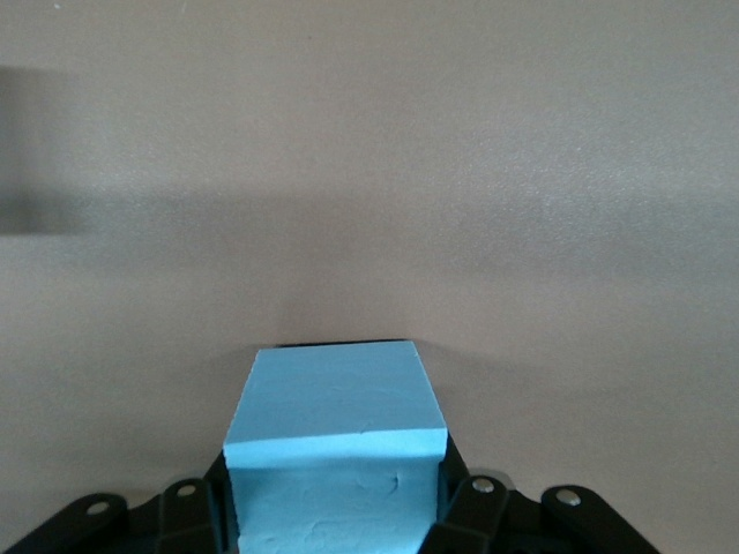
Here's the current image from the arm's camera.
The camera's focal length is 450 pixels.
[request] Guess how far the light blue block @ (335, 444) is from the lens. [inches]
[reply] 4.8 in
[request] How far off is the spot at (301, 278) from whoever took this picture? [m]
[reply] 0.177 m
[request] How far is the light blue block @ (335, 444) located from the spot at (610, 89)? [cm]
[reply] 15.8 cm
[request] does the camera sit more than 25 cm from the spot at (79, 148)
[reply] No
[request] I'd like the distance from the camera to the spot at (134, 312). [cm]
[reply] 18.0 cm
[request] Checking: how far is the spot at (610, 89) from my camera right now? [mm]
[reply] 165 mm
